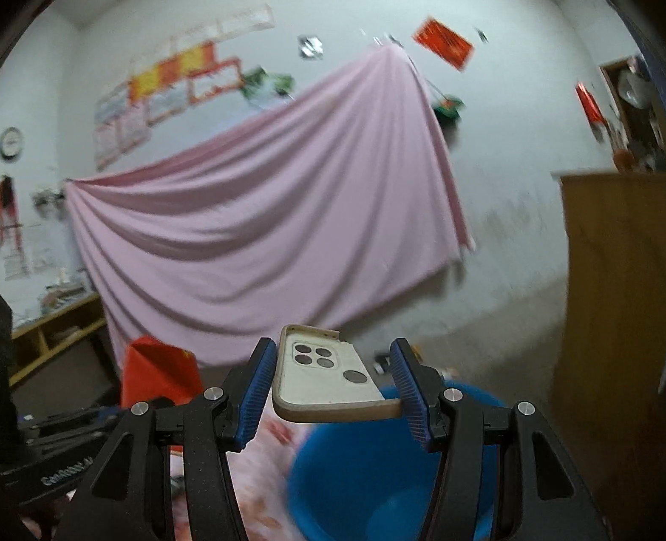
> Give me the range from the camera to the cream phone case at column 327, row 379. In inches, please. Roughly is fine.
4 inches
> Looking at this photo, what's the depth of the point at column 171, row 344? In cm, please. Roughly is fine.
97 centimetres
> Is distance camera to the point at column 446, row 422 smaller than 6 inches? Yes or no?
yes
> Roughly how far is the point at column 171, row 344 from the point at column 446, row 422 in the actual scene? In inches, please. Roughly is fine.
47 inches
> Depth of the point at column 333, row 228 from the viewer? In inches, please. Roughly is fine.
41 inches
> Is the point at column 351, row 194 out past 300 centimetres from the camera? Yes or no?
no
